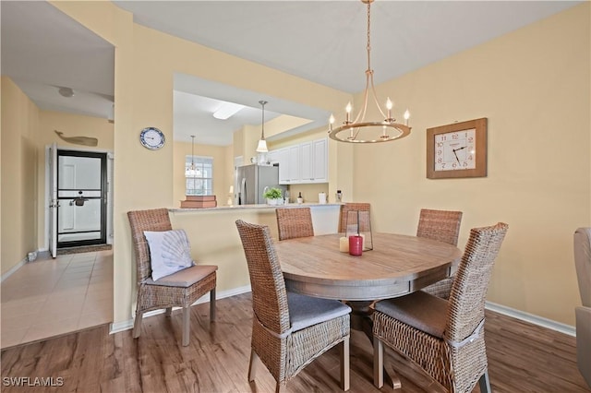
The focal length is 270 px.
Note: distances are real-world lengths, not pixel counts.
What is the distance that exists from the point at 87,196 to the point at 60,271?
2262 mm

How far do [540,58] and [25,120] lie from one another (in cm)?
658

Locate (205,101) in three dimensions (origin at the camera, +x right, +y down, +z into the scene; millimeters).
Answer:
(-1538, -1617, 4594)

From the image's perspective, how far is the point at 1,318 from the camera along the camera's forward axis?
7.92ft

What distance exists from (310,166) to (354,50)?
254 centimetres

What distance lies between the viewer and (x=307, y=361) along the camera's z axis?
1451mm

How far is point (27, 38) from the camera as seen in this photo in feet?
7.47

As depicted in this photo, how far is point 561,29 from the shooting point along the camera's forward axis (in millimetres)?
2262

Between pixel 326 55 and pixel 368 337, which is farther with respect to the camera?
pixel 326 55

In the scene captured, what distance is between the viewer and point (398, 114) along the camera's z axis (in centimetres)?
353

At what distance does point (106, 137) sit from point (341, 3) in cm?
534

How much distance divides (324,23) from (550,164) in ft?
7.64

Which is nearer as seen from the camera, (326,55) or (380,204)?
(326,55)

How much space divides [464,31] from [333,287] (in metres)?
2.73

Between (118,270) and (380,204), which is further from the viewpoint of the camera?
(380,204)

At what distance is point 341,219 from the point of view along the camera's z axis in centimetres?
383

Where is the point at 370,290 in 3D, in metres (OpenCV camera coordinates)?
(0.39, 0.48, 1.38)

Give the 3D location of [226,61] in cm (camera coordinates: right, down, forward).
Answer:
(-75, -148, 295)

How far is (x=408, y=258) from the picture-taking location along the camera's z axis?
5.63 feet

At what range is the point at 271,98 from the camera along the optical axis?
3336 mm

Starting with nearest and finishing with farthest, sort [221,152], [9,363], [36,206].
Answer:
[9,363], [36,206], [221,152]

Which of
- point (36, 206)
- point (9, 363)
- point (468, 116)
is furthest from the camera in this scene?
point (36, 206)

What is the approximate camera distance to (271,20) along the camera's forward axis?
2381 mm
